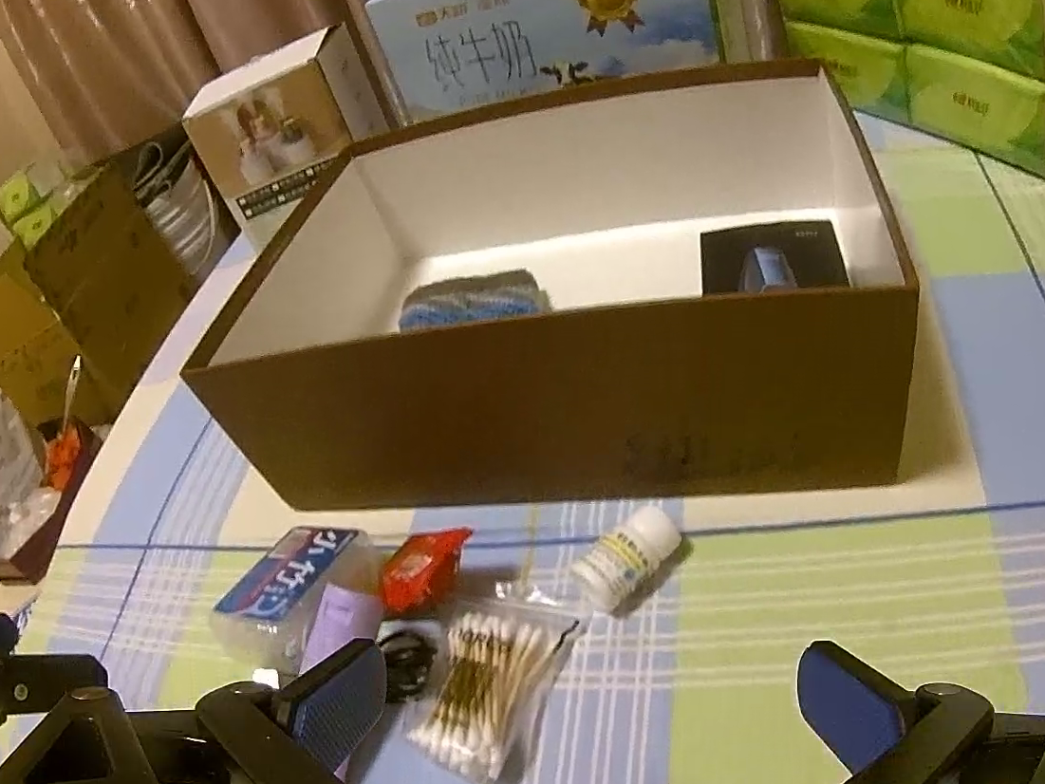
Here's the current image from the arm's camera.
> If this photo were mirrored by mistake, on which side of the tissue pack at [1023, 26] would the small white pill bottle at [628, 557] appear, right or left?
right
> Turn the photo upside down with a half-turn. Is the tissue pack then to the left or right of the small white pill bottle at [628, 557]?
left
